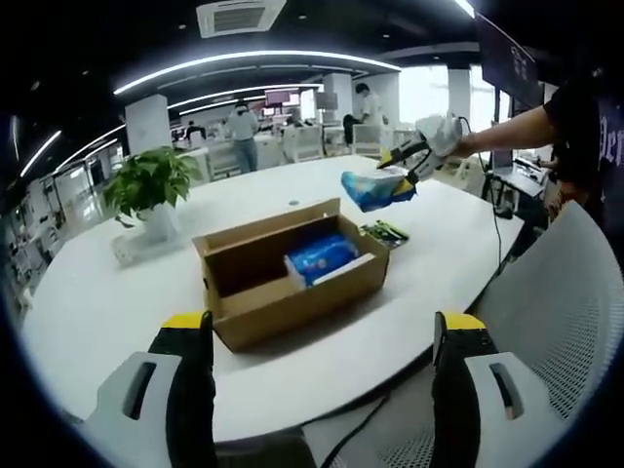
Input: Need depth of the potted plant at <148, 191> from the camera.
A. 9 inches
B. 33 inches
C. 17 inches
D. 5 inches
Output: C. 17 inches
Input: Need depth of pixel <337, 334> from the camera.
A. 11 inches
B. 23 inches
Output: A. 11 inches
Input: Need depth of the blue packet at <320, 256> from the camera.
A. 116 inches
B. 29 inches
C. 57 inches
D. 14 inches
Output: D. 14 inches
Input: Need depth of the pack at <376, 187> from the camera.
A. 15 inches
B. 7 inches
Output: A. 15 inches
